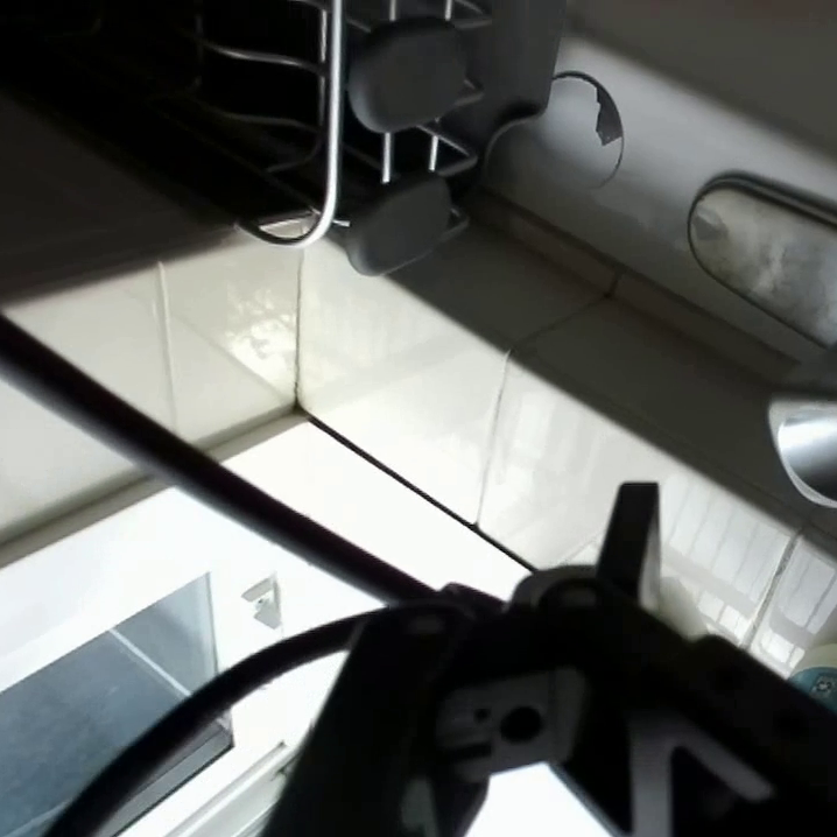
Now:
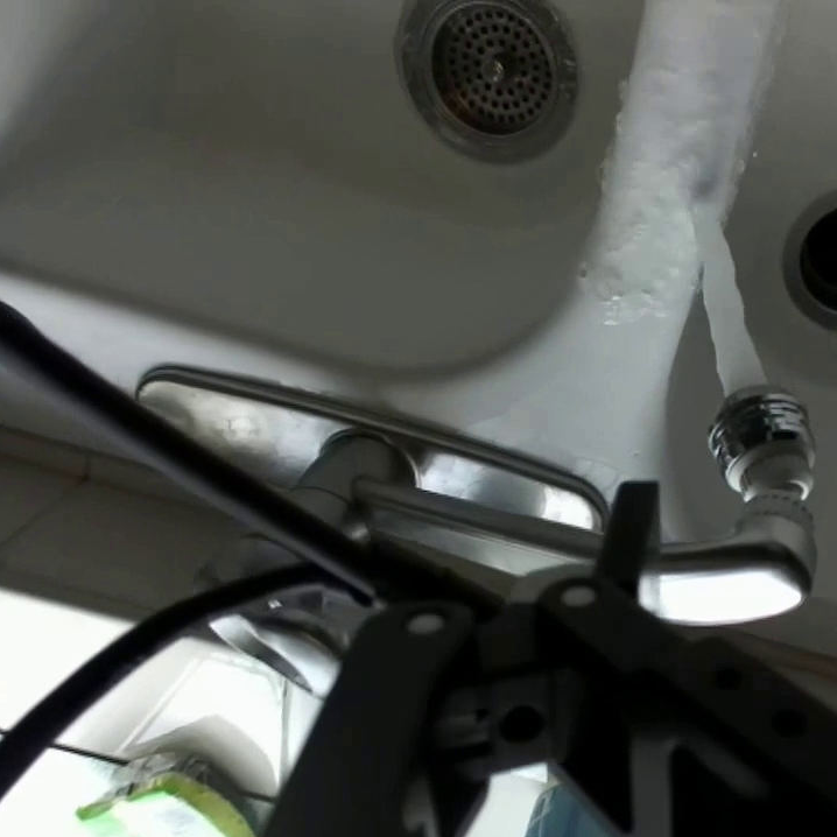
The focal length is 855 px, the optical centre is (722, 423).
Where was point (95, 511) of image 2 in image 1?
[616, 325]
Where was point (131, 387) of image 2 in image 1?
[692, 191]
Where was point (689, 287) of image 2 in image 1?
out of view
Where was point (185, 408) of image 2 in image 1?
[739, 227]
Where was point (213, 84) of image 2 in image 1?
out of view
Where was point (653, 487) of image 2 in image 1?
on the gripper
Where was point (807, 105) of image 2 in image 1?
out of view
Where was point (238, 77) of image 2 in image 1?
out of view
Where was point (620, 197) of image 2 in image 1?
out of view
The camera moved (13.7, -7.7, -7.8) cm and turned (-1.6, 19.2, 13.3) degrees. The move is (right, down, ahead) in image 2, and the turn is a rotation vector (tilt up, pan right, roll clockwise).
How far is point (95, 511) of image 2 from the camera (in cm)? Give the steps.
Match in image 1: (616, 325)
Lens distortion: small
Corrected for the turn = (616, 325) rotated by (1.6, -19.2, -13.3) degrees = (276, 355)
Parallax in x = 276 - 95 = 181 px
Pixels from centre = 276 - 722 = -446 px
Depth = (focal length * move right - pixels from centre * move ahead) / parallax = (855 * 13.7 - (-446) * (-7.8)) / 181 = (11713.5 - 3478.8) / 181 = 8234.7 / 181 = 45.5 cm
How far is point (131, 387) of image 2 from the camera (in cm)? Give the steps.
Match in image 1: (692, 191)
Lens distortion: small
Corrected for the turn = (692, 191) rotated by (1.6, -19.2, -13.3) degrees = (328, 194)
Parallax in x = 328 - 131 = 197 px
Pixels from centre = 328 - 722 = -394 px
Depth = (focal length * move right - pixels from centre * move ahead) / parallax = (855 * 13.7 - (-394) * (-7.8)) / 197 = (11713.5 - 3073.2) / 197 = 8640.3 / 197 = 43.9 cm
